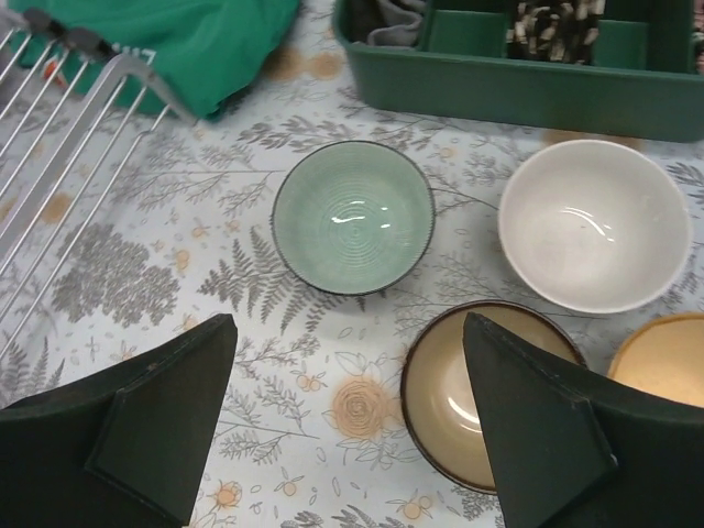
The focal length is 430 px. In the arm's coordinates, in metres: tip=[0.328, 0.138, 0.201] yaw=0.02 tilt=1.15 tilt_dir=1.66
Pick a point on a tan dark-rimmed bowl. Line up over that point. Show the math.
Tan dark-rimmed bowl: at (438, 406)
Spot straight below the gripper: (386, 360)
Gap right in the image ~ 0.035 m
Gap up in the image ~ -0.033 m
Image right, in the arm's axes = (cos(yaw), sin(yaw)) = (cos(0.02), sin(0.02)) = (1.000, 0.020)
Image up, in the arm's axes = (-sin(yaw), cos(yaw)) = (-0.020, 1.000)
Move = gap right * image right + gap up * image up = 0.035 * (1.000, 0.020) + (-0.033) * (-0.020, 1.000) = (0.036, -0.032) m
Target = tip + move = (0.328, 0.138) + (0.036, -0.032) = (0.364, 0.106) m
Distance to move = sqrt(0.036**2 + (-0.032)**2) = 0.048 m
Lined up before the move (within 0.02 m)? 0.048 >= 0.02, so no
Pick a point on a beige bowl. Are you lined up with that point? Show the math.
Beige bowl: at (658, 362)
Spot straight below the gripper: (386, 360)
Gap right in the image ~ 0.177 m
Gap up in the image ~ -0.006 m
Image right, in the arm's axes = (cos(yaw), sin(yaw)) = (cos(0.02), sin(0.02)) = (1.000, 0.020)
Image up, in the arm's axes = (-sin(yaw), cos(yaw)) = (-0.020, 1.000)
Move = gap right * image right + gap up * image up = 0.177 * (1.000, 0.020) + (-0.006) * (-0.020, 1.000) = (0.177, -0.002) m
Target = tip + move = (0.328, 0.138) + (0.177, -0.002) = (0.505, 0.136) m
Distance to move = sqrt(0.177**2 + (-0.002)**2) = 0.177 m
Lined up (within 0.02 m)? 0.177 >= 0.02, so no
